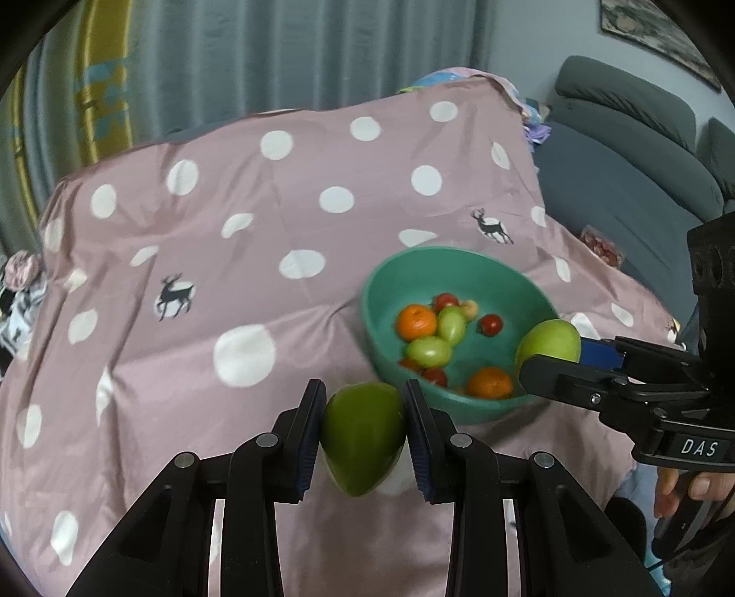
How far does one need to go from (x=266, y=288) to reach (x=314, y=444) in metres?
0.310

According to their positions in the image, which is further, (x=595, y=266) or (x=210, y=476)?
(x=595, y=266)

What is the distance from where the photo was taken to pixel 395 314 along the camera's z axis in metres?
0.324

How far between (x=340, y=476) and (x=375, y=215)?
490 mm

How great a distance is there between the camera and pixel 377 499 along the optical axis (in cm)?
19.0

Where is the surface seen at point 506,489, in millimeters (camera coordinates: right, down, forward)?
(40, 50, 62)

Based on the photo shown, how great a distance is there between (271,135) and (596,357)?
0.625m

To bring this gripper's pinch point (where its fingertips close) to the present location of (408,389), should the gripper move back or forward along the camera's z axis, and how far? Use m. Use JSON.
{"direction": "back", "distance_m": 0.020}

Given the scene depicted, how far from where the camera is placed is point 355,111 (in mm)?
529

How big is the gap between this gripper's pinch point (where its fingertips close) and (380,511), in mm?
132

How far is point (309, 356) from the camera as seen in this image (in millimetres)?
286

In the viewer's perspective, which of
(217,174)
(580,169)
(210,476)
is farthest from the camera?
(580,169)

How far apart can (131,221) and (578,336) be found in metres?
0.678

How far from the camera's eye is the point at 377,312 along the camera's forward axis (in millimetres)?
298

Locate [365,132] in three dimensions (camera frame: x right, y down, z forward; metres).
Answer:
(0.002, -0.403, 0.535)

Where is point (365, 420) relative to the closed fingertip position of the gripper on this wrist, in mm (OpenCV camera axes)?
(0, 2, -37)

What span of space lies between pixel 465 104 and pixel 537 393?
0.682 meters

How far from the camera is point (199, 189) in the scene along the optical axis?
0.448 metres

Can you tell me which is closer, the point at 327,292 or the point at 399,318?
the point at 399,318

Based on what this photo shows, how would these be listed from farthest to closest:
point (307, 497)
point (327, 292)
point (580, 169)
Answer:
point (580, 169)
point (327, 292)
point (307, 497)

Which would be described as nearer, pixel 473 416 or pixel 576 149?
pixel 473 416

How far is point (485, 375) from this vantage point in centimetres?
24.2

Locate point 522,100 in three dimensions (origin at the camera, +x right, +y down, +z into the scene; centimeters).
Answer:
(60.9, -82.2, 73.1)

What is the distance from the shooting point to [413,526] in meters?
0.162

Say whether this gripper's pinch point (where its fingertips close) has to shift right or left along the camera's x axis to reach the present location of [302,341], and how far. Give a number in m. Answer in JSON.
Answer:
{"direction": "left", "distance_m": 0.065}

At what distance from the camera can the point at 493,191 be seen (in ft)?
1.776

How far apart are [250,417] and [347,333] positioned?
12.7 centimetres
